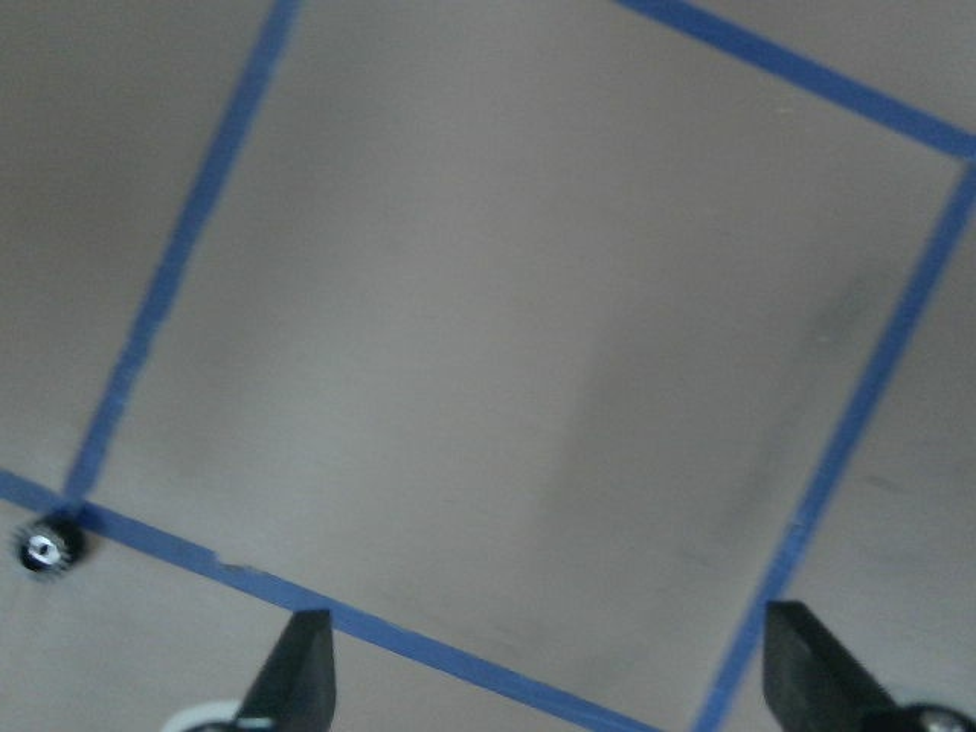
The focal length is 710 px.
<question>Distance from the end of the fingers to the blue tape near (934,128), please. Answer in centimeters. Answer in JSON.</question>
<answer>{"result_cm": 21.7}</answer>
